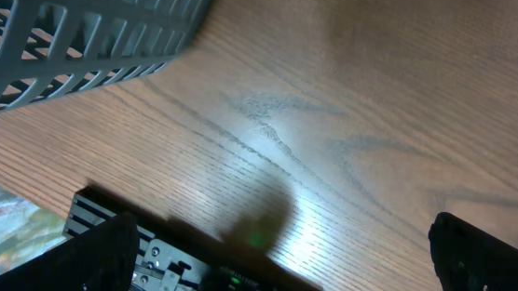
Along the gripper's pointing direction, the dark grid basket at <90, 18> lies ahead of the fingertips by 90 mm.
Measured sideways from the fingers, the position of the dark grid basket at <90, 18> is 96 mm left.
